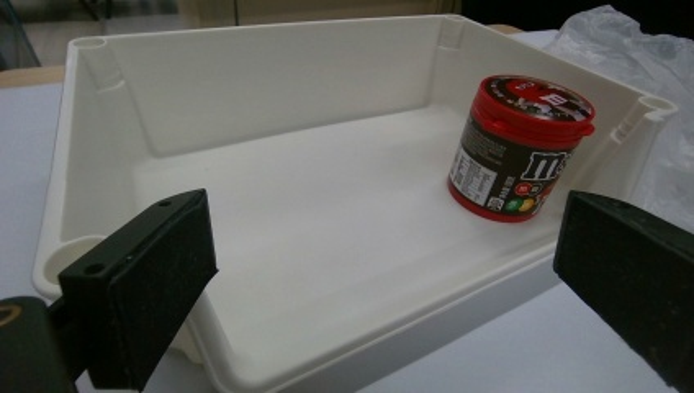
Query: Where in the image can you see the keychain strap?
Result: Can't see any keychain strap.
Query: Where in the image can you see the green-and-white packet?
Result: No green-and-white packet visible.
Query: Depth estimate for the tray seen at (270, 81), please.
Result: 10.5 inches.
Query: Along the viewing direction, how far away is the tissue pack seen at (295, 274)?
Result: Tissue pack not found.
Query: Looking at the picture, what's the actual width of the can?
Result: 2.3 inches.
